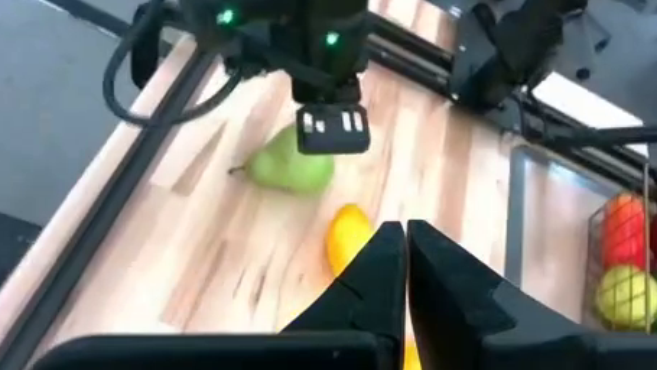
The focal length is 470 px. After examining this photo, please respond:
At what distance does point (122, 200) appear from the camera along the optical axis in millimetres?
444

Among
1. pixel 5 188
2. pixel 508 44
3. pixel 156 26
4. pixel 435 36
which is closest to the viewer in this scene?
pixel 156 26

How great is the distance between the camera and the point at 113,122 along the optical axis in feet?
4.483

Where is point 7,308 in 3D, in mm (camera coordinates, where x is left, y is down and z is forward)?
(248, 95, 384)

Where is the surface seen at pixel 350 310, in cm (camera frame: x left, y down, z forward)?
(-0.3, 1.7, 6.6)

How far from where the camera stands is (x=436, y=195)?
1.928 feet

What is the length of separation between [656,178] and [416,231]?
31.80 inches

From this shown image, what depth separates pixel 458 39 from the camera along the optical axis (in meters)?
0.709

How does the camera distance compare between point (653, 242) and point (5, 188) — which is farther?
point (5, 188)

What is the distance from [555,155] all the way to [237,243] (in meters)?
0.508

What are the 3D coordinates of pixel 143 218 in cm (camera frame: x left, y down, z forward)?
(17.3, 3.1, 45.3)

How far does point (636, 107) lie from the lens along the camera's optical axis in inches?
91.18

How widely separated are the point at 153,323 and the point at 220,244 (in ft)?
0.295

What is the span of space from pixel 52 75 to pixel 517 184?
4.313 ft

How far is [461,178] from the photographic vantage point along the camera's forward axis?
614 millimetres

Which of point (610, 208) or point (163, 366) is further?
point (610, 208)

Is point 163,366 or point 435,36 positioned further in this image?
point 435,36

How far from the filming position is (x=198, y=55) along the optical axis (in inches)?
21.32

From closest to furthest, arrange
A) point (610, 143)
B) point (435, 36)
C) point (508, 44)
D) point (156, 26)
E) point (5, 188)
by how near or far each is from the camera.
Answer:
point (156, 26) < point (508, 44) < point (610, 143) < point (435, 36) < point (5, 188)

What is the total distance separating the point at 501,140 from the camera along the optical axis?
676mm

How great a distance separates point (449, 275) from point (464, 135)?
61.0cm

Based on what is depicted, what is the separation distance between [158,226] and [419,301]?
0.407 meters

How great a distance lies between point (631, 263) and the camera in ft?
1.867
